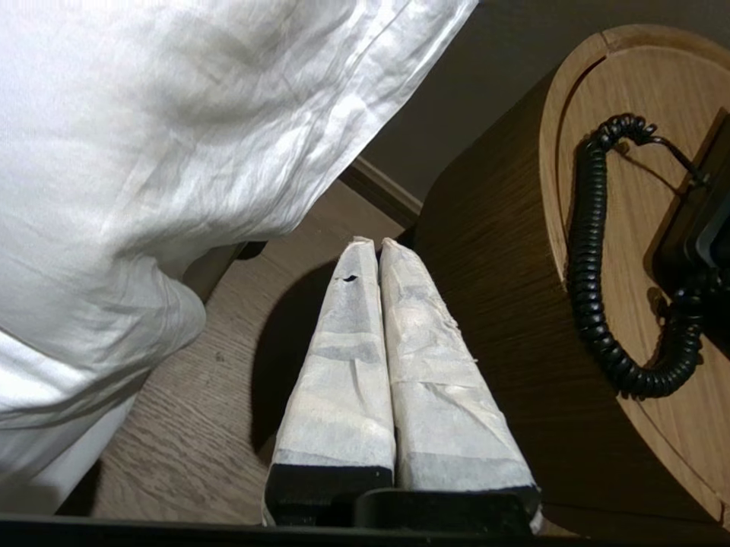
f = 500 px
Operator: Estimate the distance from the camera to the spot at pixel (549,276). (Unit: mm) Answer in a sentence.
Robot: From the lens, the spot at pixel (549,276) is about 281 mm away.
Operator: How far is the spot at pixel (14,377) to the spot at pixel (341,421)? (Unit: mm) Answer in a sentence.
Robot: The distance of the spot at pixel (14,377) from the spot at pixel (341,421) is about 164 mm.
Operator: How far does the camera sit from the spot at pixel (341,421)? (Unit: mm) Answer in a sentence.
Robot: Along the camera's viewing axis, the spot at pixel (341,421) is 76 mm out.
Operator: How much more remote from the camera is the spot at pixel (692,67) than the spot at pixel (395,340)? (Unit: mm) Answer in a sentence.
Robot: Behind the spot at pixel (395,340), at a greater camera distance, sits the spot at pixel (692,67), by 338 mm.
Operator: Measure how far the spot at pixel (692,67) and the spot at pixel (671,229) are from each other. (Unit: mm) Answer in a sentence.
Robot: The straight-line distance between the spot at pixel (692,67) and the spot at pixel (671,229) is 190 mm.
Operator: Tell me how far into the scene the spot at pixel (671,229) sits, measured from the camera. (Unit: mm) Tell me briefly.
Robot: The depth of the spot at pixel (671,229) is 330 mm.
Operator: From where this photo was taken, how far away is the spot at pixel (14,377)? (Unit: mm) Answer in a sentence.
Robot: From the viewpoint of this photo, the spot at pixel (14,377) is 176 mm away.
